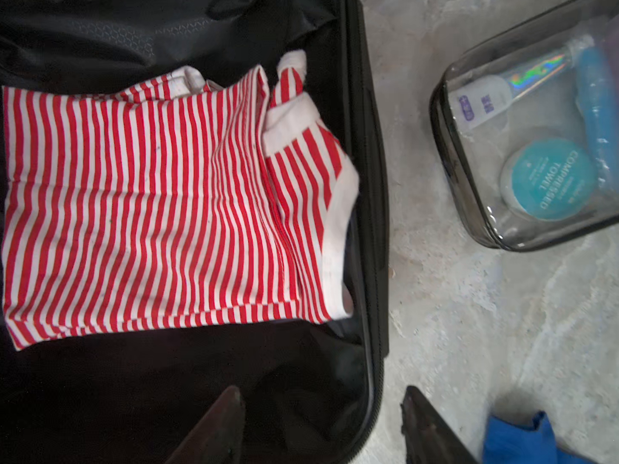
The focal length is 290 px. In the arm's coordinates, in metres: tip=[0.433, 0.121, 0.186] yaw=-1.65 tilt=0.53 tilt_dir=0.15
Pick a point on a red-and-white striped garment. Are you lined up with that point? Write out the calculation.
Red-and-white striped garment: at (150, 235)
Spot straight below the gripper: (331, 327)
Error right in the picture ≈ -0.143 m
Error up in the picture ≈ 0.059 m
Picture right, in the arm's axes = (cos(yaw), sin(yaw)) = (cos(-1.65), sin(-1.65)) = (-0.079, -0.997)
Picture up, in the arm's axes = (-sin(yaw), cos(yaw)) = (0.997, -0.079)
Move = error right * picture right + error up * picture up = -0.143 * (-0.079, -0.997) + 0.059 * (0.997, -0.079) = (0.070, 0.138) m
Target = tip + move = (0.433, 0.121) + (0.070, 0.138) = (0.503, 0.259) m
Distance to move = sqrt(0.070^2 + 0.138^2) = 0.155 m
Lined up (within 0.02 m)? 0.155 >= 0.02, so no
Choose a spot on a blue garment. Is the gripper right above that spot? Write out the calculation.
Blue garment: at (521, 451)
Spot straight below the gripper: (331, 327)
Error right in the picture ≈ 0.146 m
Error up in the picture ≈ -0.100 m
Picture right, in the arm's axes = (cos(yaw), sin(yaw)) = (cos(-1.65), sin(-1.65)) = (-0.079, -0.997)
Picture up, in the arm's axes = (-sin(yaw), cos(yaw)) = (0.997, -0.079)
Move = error right * picture right + error up * picture up = 0.146 * (-0.079, -0.997) + (-0.100) * (0.997, -0.079) = (-0.111, -0.138) m
Target = tip + move = (0.433, 0.121) + (-0.111, -0.138) = (0.322, -0.017) m
Distance to move = sqrt((-0.111)^2 + (-0.138)^2) = 0.177 m
Lined up (within 0.02 m)? 0.177 >= 0.02, so no
